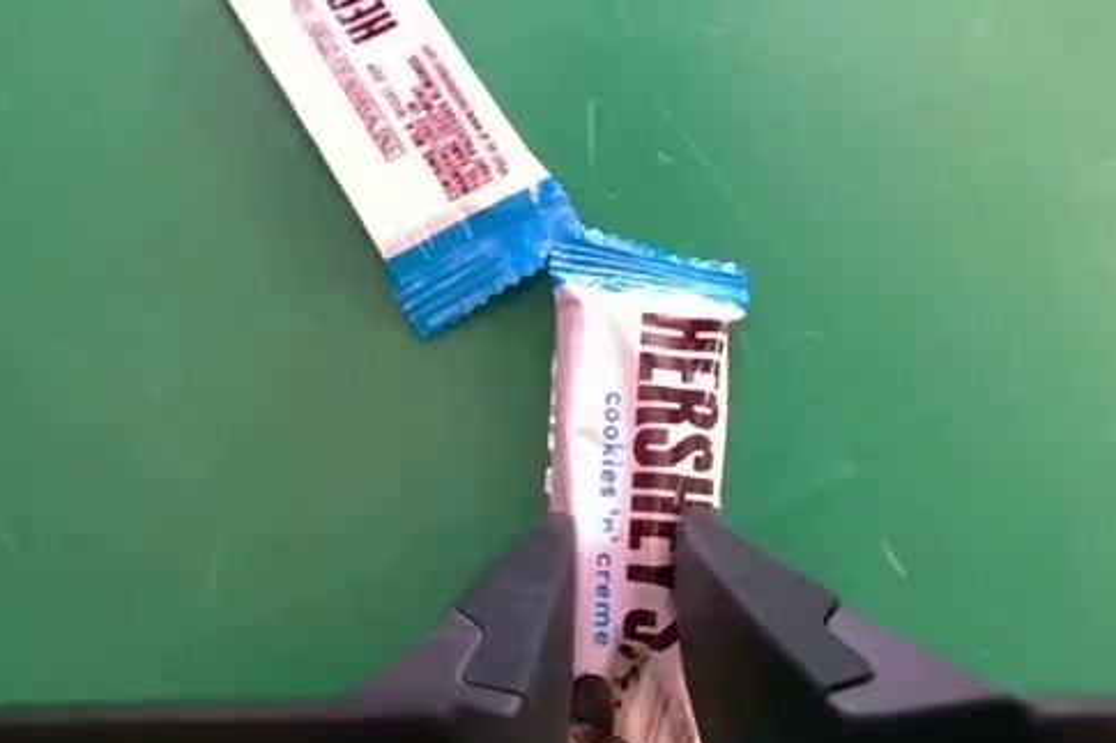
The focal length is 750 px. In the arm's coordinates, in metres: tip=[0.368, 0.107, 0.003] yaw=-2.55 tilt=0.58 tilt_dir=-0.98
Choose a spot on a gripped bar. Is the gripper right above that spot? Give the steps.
Gripped bar: at (640, 438)
Going straight down, the gripper lands at: (633, 543)
Gap right in the image ≈ 0.001 m
Gap up in the image ≈ 0.016 m
Image right, in the arm's axes = (cos(yaw), sin(yaw)) = (cos(-2.55), sin(-2.55)) = (-0.830, -0.558)
Image up, in the arm's axes = (-sin(yaw), cos(yaw)) = (0.558, -0.830)
Move = gap right * image right + gap up * image up = 0.001 * (-0.830, -0.558) + 0.016 * (0.558, -0.830) = (0.008, -0.014) m
Target = tip + move = (0.368, 0.107) + (0.008, -0.014) = (0.376, 0.093) m
Length of the move = sqrt(0.008^2 + (-0.014)^2) = 0.016 m
Lined up (within 0.02 m)? 0.016 < 0.02, so yes
